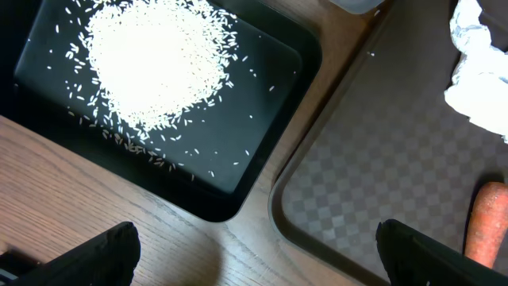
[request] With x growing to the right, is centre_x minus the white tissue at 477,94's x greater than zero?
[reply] no
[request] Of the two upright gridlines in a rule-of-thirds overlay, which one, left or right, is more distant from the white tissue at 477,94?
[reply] left
